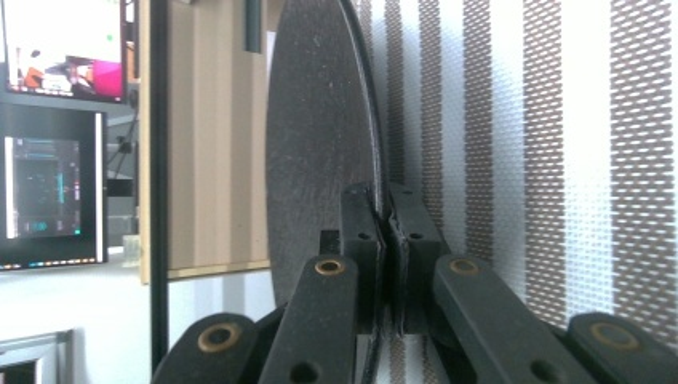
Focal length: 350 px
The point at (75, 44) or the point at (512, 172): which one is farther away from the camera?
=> point at (75, 44)
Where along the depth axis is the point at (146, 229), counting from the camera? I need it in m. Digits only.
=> 0.95
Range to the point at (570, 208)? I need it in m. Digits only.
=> 0.09
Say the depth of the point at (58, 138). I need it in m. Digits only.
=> 1.27
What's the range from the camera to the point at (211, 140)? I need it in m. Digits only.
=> 1.20
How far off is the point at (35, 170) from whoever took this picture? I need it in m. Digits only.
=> 1.24
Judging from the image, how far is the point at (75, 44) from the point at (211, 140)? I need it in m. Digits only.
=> 0.64
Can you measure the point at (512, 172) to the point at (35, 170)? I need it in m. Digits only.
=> 1.62
